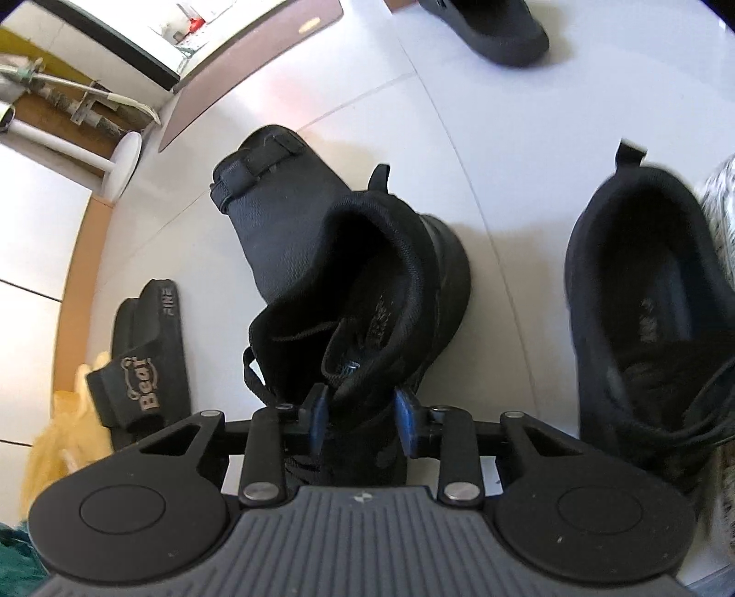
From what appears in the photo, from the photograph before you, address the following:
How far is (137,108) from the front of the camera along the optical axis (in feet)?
2.486

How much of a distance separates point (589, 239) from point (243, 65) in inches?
32.00

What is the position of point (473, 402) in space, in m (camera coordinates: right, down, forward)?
(0.076, 0.064, 0.225)

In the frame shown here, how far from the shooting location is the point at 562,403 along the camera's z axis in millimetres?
196

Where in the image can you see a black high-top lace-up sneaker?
(368, 294)

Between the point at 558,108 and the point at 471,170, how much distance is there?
11.8 centimetres

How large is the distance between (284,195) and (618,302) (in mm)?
262

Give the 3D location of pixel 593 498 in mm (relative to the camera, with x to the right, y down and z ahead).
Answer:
(43, 36, 46)

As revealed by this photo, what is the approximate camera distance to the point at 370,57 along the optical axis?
388 mm

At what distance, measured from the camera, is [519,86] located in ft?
0.880

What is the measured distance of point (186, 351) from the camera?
1.298 ft

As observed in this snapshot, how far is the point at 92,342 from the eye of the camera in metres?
0.622

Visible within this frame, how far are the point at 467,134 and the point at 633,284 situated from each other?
20.9cm

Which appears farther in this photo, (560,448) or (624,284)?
(624,284)

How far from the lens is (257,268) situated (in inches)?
10.61

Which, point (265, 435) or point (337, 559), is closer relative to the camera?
point (337, 559)

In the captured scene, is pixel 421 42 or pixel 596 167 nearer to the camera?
pixel 596 167

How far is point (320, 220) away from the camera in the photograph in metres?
0.261
